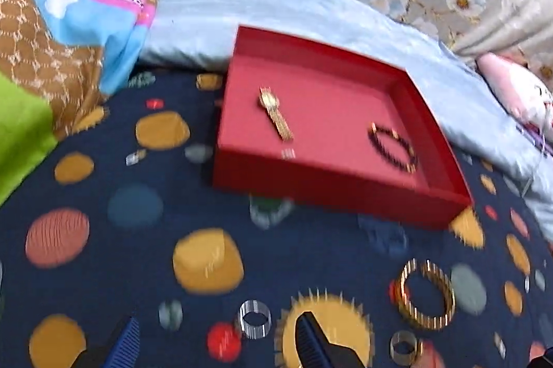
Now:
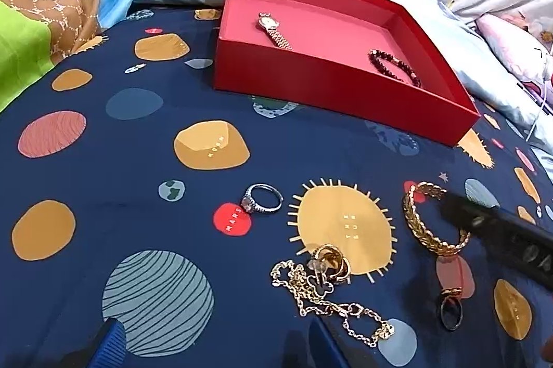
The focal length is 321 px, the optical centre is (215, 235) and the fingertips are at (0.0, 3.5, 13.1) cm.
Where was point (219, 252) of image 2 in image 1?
out of view
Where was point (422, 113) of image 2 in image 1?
[414, 207]
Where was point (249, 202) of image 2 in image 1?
[240, 322]
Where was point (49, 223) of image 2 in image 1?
[62, 341]
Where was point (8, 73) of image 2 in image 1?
[10, 158]
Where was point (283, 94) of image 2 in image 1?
[279, 196]
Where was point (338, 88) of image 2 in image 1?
[332, 190]
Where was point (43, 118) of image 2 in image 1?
[48, 215]
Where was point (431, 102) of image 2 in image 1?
[423, 199]
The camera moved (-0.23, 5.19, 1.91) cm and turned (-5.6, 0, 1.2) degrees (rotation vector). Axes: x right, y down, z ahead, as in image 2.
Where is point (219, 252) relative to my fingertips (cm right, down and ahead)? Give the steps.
Same point in image 1: out of view, so can't triangulate
Estimated depth: about 14.9 cm
Right of the camera = (x - centre x) * depth / focal length = (219 - 215) * 14.9 / 321 = 0.2 cm
Down from the camera = (y - centre y) * depth / focal length = (252 - 235) * 14.9 / 321 = 0.8 cm
From the fingertips = (right, down, depth) - fingertips = (0.2, 0.8, 14.9) - (0.0, 3.5, 13.1) = (0.2, -2.7, 1.8) cm
Would closing now pinch that exact spot? no
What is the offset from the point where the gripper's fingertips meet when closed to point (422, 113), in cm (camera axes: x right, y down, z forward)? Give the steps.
Same point in image 1: (414, 207)
Lens distortion: too large to triangulate
Estimated depth: about 21.3 cm
Right of the camera: about 17.3 cm
Down from the camera: about -10.2 cm
From the fingertips = (right, down, depth) - fingertips = (17.3, -10.2, 21.3) - (0.0, 3.5, 13.1) = (17.3, -13.7, 8.2) cm
Would closing now pinch that exact spot? no
